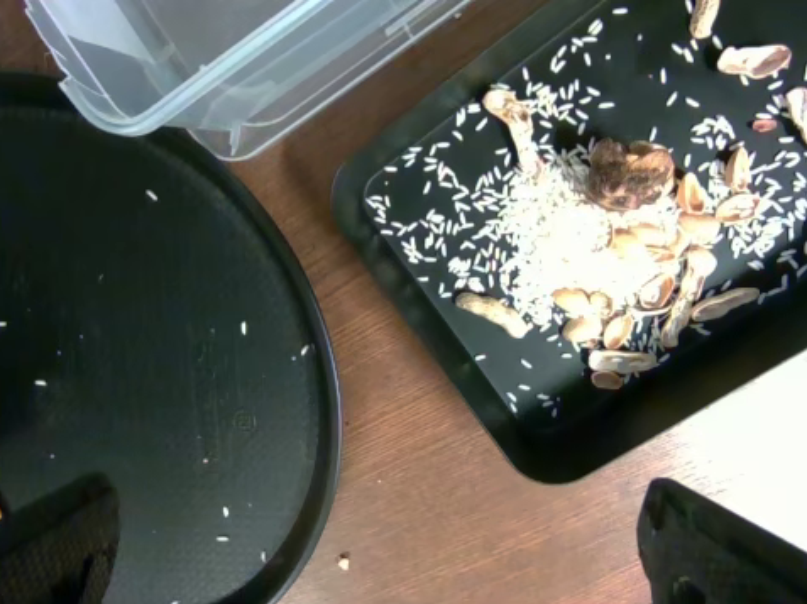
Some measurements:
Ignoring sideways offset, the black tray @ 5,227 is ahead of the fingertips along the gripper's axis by 0.23 m.
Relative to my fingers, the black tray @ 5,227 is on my left.
